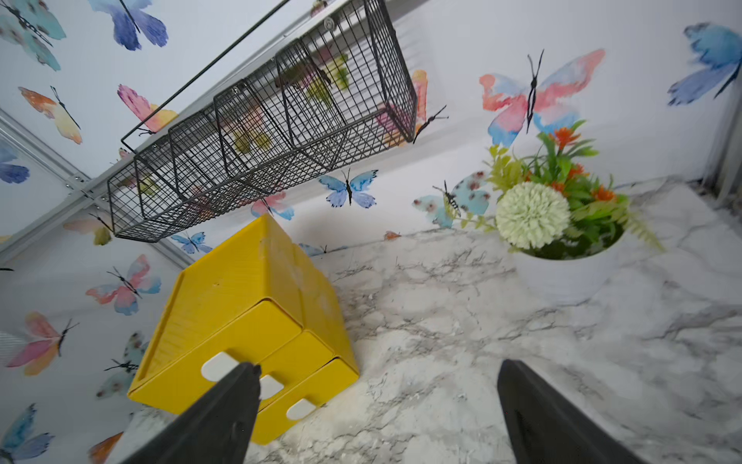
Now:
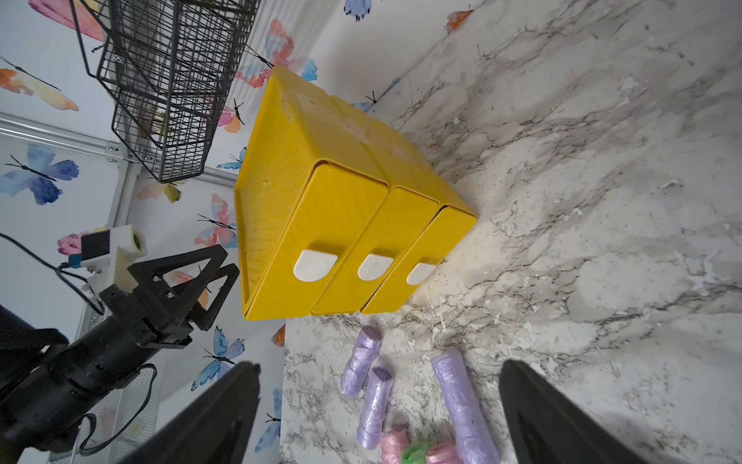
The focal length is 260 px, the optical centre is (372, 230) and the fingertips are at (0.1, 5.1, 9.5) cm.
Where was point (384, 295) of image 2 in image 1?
[262, 421]
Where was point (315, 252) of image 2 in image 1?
[227, 356]
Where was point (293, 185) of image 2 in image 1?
[239, 301]
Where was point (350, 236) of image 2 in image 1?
[260, 354]
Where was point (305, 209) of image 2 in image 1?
[239, 323]
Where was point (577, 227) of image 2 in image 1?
[414, 407]
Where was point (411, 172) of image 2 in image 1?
[324, 322]
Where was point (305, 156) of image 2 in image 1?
[259, 288]
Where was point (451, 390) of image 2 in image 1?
out of view
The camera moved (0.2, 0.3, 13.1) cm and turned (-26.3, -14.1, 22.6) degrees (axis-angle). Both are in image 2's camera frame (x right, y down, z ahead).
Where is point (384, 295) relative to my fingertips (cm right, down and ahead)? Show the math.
Same point in image 1: (262, 421)
Lens distortion: small, but non-square pixels can throw off triangulation
Depth by eye ≈ 35.0 cm
Right of the camera ≈ 1.6 cm
Down from the camera ≈ 8.2 cm
Offset = (right, down, depth) - fingertips = (1.6, 8.2, 35.0) - (0.1, 5.1, 9.5) = (1.5, 3.1, 25.5) cm
Between the fingers? no
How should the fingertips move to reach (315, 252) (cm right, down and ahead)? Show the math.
Same point in image 1: (227, 356)
Lens distortion: small, but non-square pixels can throw off triangulation
Depth by eye ≈ 23.5 cm
Right of the camera = (x - centre x) * depth / focal length = (315 - 372) * 23.5 / 260 = -5.2 cm
Down from the camera = (y - centre y) * depth / focal length = (252 - 230) * 23.5 / 260 = 2.0 cm
Offset = (right, down, depth) - fingertips = (-5.2, 2.0, 23.5) - (0.1, 5.1, 9.5) = (-5.3, -3.1, 14.0) cm
Between the fingers? no
